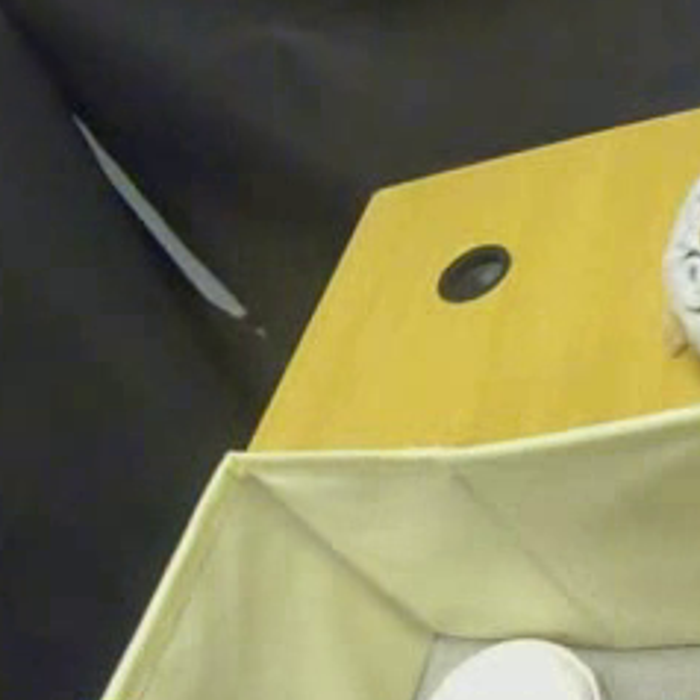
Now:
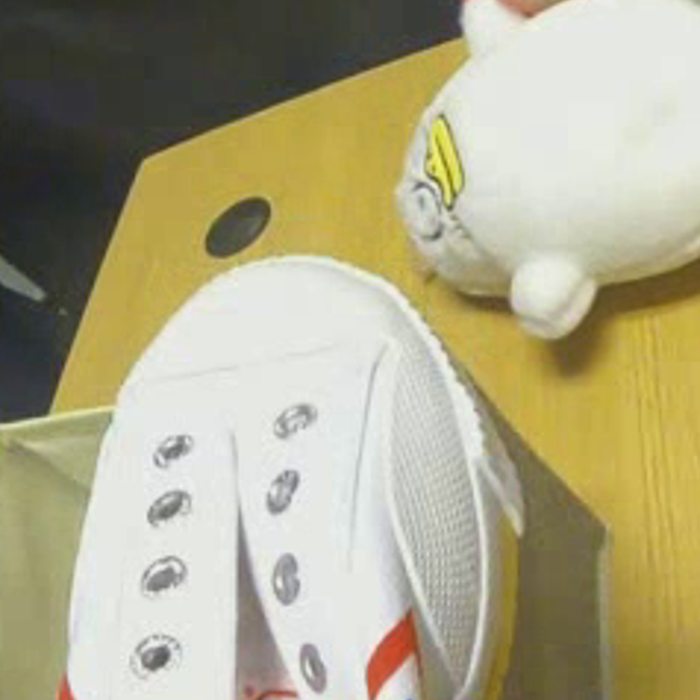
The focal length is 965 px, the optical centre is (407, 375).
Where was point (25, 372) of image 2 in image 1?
[225, 395]
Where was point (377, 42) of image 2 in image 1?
[639, 97]
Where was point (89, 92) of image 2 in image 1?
[327, 116]
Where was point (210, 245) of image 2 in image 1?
[442, 289]
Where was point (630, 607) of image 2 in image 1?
out of view
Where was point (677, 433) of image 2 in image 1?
out of view
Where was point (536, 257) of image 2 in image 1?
out of view
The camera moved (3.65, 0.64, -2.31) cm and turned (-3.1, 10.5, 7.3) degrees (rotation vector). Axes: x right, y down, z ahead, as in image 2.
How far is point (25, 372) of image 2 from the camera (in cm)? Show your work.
Same point in image 1: (225, 395)
Lens distortion: too large to triangulate
Estimated depth ~ 105.1 cm
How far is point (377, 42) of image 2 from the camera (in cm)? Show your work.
Same point in image 1: (639, 97)
Lens distortion: too large to triangulate
Estimated depth ~ 76.3 cm
